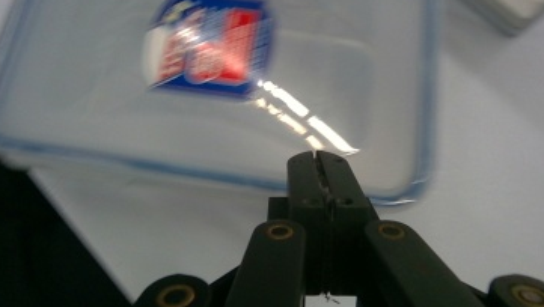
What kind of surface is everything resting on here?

It is a plain, smooth white surface, like a tabletop.

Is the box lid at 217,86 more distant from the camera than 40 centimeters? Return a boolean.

false

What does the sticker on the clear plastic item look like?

It is a blurry label with patches of blue, red and white.

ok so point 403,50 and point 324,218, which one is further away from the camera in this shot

Farther: point 403,50

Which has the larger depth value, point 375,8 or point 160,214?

Probably point 375,8.

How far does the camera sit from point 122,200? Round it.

20 centimeters or so.

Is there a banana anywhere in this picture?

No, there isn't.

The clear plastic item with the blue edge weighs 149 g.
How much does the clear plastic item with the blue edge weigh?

149 g

